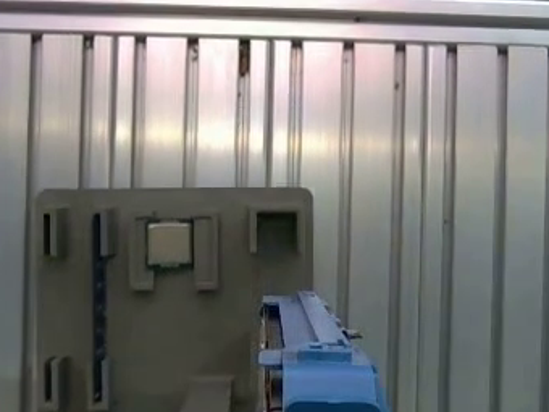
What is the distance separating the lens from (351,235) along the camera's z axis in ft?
1.62

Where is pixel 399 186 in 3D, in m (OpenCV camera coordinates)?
(0.097, -0.015, 0.498)

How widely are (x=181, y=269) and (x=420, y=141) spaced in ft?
0.68

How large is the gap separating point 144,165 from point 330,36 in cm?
17.4

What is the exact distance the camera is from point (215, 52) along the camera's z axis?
495mm

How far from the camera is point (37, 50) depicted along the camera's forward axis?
49.6cm

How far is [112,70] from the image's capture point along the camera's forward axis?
494 millimetres

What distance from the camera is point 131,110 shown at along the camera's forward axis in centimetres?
49.3

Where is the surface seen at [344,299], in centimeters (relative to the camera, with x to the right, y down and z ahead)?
(5.4, 7.2, 49.2)

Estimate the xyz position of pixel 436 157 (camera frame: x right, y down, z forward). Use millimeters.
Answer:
(125, -37, 497)

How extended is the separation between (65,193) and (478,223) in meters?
0.32

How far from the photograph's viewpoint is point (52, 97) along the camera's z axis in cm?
49.2

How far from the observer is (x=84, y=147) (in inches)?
19.34

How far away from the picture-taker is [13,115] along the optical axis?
1.609ft

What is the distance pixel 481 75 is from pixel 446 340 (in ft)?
0.68

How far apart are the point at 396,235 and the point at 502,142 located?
110 mm

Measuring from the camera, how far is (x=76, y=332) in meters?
0.48

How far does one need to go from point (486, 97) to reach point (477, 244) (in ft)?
0.38
